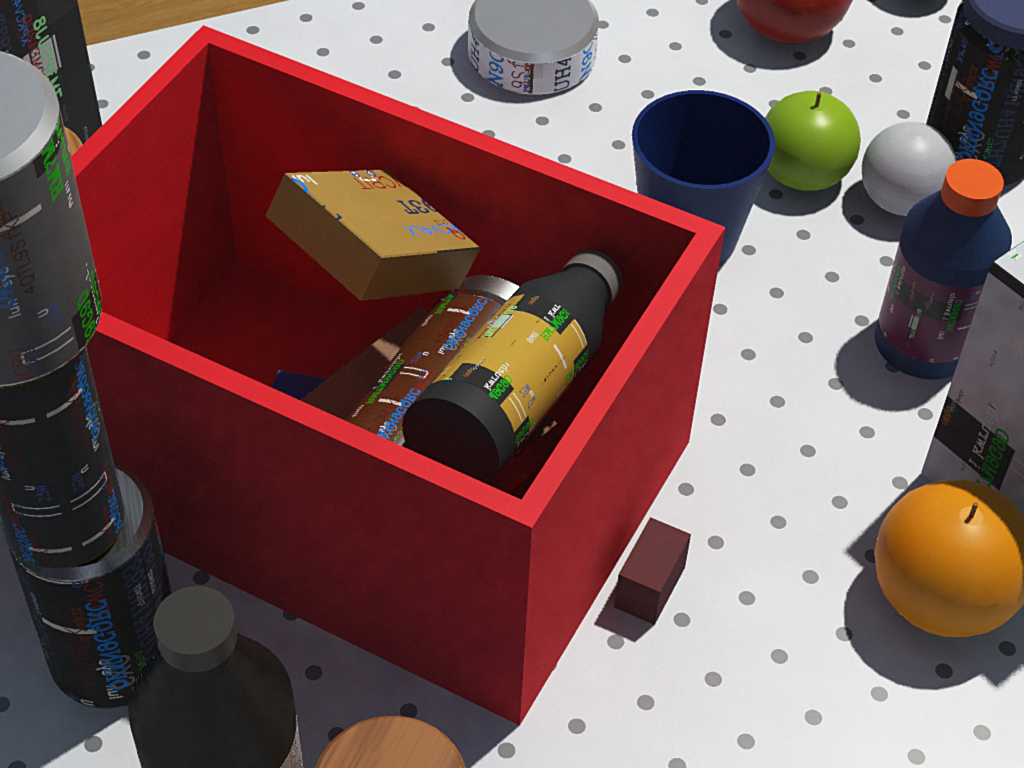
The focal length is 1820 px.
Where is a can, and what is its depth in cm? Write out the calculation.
Position in the image: (533, 43)
Edges: (468, 47), (596, 47)
Span in pixels = 596 - 468 = 128 px
Actual span: about 8.3 cm
Depth = focal length * actual span / span in pixels = 1820 * 8.3 / 128 = 118.0 cm
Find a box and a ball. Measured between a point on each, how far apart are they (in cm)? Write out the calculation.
Box: pixel (371, 233), depth: about 86.3 cm
Ball: pixel (905, 165), depth: about 107.9 cm
Offset across the image: about 30.5 cm
Depth offset = 107.9 - 86.3 = 21.6 cm
Distance = sqrt(offset across the image^2 + depth offset^2) = sqrt(30.5^2 + 21.6^2) = 37.4 cm
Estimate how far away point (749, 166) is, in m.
1.074
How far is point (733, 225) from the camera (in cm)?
105.7
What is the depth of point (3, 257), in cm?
63.6
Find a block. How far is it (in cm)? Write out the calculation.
Position in the image: (652, 570)
Edges: (630, 614), (673, 527)
Span in pixels = sqrt((673 - 630)^2 + (614 - 527)^2) = 97 px
Actual span: about 4.9 cm
Depth = focal length * actual span / span in pixels = 1820 * 4.9 / 97 = 91.9 cm
